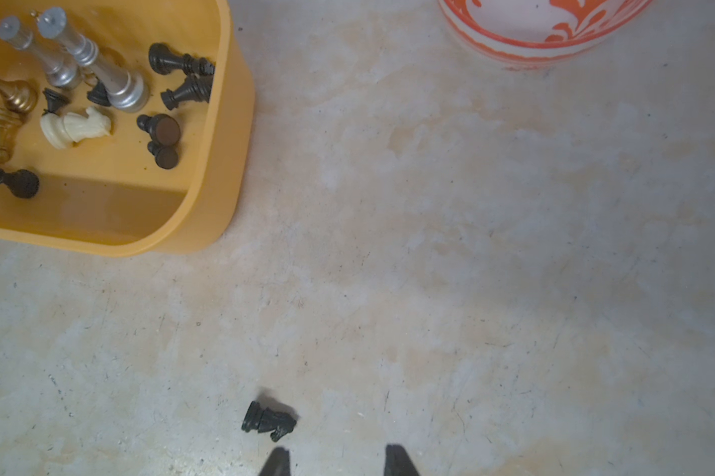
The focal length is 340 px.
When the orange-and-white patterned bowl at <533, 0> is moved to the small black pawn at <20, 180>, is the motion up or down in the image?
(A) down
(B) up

(A)

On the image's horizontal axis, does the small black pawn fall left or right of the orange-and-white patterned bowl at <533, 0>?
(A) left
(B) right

(A)

